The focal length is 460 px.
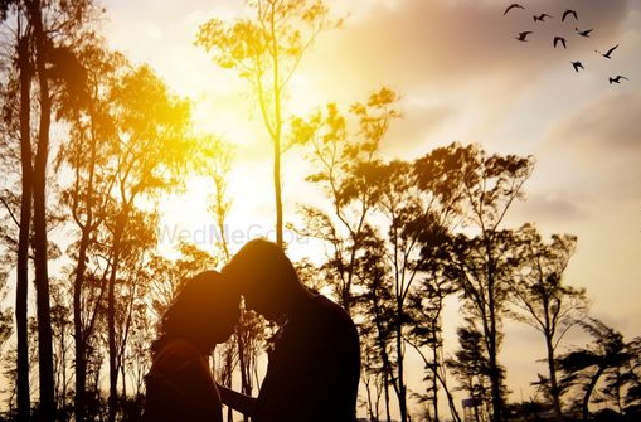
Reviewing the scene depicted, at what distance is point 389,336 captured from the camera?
27.5 m

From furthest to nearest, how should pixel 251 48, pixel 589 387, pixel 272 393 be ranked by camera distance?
pixel 589 387 → pixel 251 48 → pixel 272 393

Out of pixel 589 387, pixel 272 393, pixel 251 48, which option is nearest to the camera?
pixel 272 393

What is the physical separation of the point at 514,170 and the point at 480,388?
21.2m

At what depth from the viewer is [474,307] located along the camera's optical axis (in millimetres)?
30320

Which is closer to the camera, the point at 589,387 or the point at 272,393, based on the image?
the point at 272,393

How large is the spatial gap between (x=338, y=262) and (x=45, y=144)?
16655mm

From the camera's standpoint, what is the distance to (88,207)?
17.6 m

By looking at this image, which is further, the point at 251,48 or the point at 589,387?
the point at 589,387

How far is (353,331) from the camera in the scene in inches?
109

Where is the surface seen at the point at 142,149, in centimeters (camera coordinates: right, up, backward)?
(-742, 257, -1810)

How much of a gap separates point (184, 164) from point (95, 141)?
395cm

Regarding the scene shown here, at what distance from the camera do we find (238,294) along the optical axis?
2758 mm

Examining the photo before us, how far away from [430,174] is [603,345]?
53.6 feet

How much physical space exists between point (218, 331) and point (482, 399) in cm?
4206

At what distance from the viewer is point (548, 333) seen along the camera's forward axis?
32.3 meters

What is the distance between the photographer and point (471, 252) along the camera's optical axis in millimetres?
28772

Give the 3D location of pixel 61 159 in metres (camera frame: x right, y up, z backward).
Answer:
(-10.38, 2.09, -16.79)

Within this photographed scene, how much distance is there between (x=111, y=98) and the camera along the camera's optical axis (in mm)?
16610

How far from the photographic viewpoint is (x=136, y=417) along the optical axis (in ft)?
9.08

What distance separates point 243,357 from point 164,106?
13055 millimetres

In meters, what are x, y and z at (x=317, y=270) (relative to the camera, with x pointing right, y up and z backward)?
(-0.33, -3.31, -25.62)
